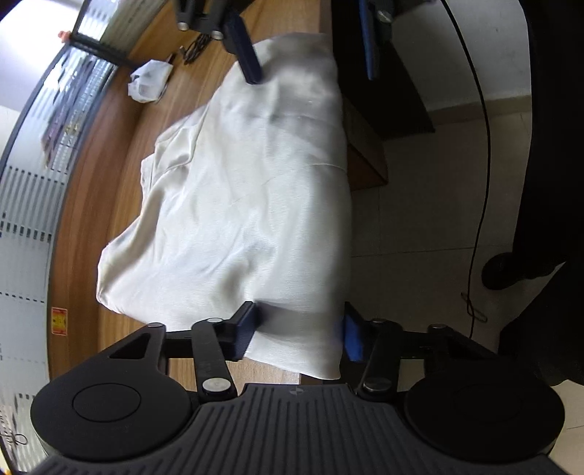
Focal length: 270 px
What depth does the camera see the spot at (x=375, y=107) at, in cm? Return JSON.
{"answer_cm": 72.1}
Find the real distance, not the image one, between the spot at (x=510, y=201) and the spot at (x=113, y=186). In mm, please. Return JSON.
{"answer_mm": 1062}
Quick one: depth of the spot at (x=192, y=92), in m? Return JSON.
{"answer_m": 0.363}
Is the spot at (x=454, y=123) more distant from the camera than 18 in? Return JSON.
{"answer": true}
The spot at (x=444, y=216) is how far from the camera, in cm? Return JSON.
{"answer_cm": 75.4}
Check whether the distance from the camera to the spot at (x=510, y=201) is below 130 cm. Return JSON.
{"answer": true}
